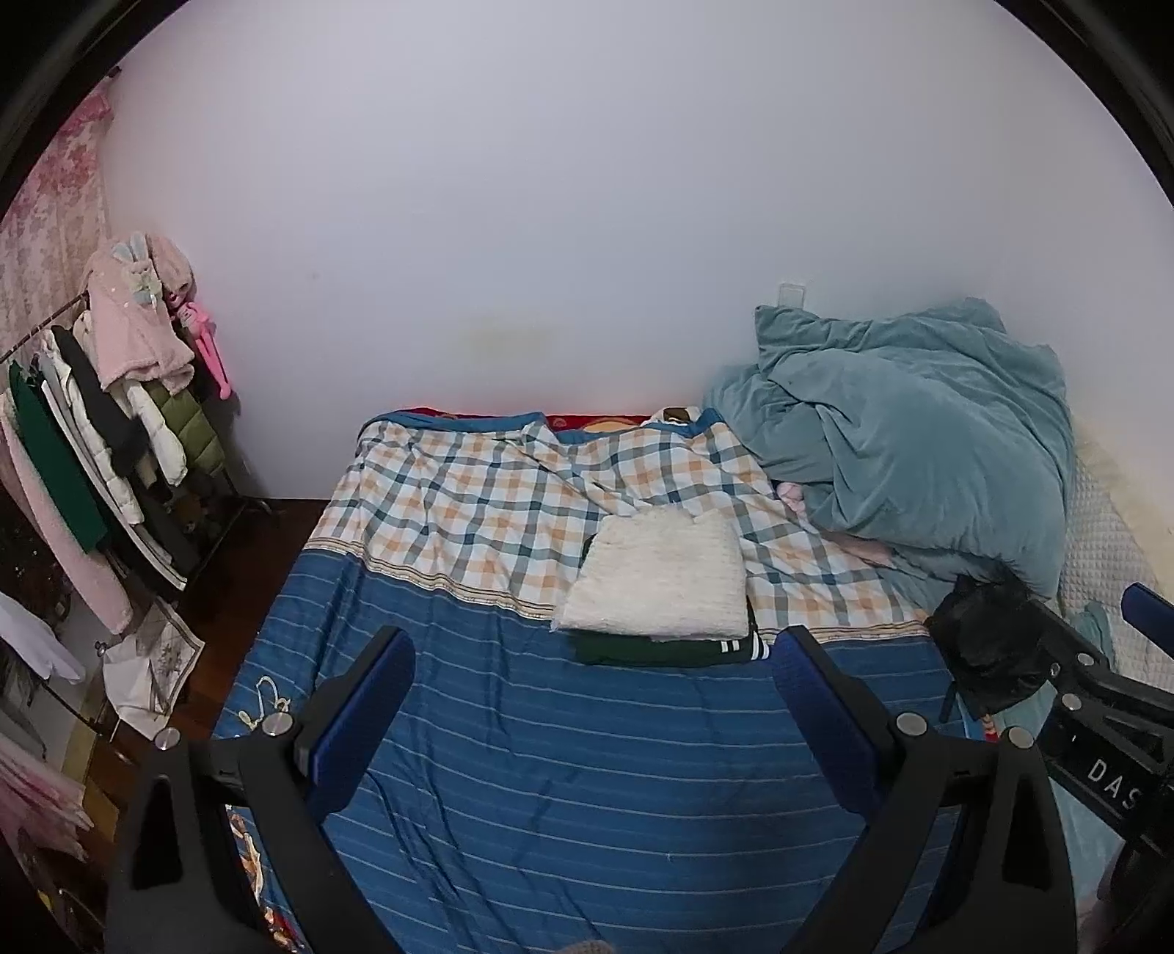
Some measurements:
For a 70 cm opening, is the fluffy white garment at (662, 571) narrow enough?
yes
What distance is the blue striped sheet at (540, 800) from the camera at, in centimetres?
about 69.0 cm
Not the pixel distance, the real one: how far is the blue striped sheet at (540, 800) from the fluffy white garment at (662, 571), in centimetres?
about 54.3 cm
